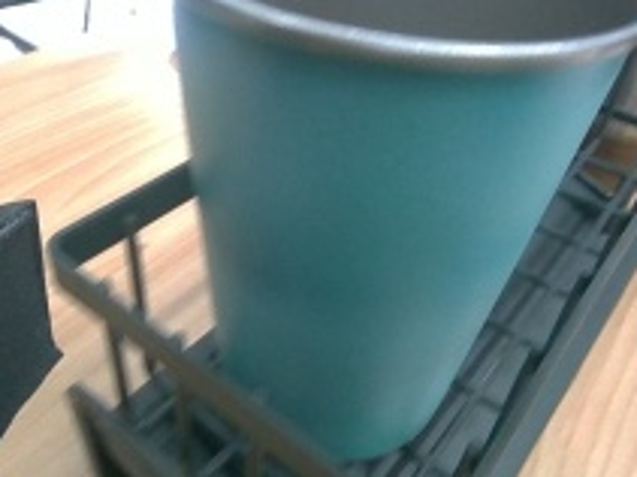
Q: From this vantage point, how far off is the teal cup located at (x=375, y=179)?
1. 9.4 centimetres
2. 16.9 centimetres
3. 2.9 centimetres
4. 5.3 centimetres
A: 1
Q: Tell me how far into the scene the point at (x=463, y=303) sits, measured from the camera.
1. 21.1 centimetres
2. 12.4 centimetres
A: 2
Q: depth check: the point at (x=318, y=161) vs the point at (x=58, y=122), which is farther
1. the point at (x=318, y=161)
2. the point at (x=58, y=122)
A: 2
